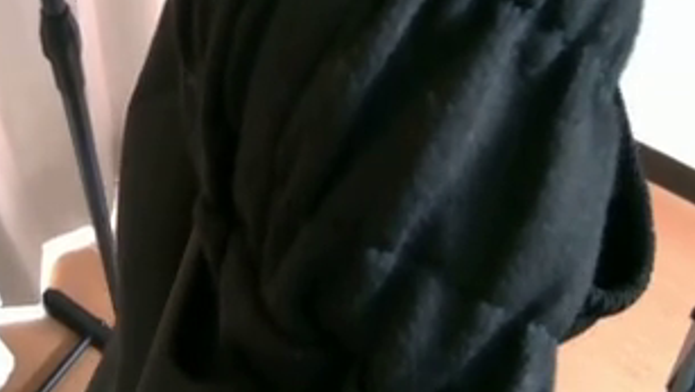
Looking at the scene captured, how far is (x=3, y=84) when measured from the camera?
88.0cm

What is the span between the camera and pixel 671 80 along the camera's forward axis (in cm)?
148.3

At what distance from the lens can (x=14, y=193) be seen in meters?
1.029

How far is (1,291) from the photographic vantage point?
1133 millimetres

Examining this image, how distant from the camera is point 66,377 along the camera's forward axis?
1.219 m

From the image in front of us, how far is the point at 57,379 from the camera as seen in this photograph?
1206 mm

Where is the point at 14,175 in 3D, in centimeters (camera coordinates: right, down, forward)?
(-47.5, -2.9, 100.6)

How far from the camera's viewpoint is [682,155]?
5.238 ft

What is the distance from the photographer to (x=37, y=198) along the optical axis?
1101mm

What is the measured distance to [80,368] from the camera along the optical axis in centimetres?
122.7
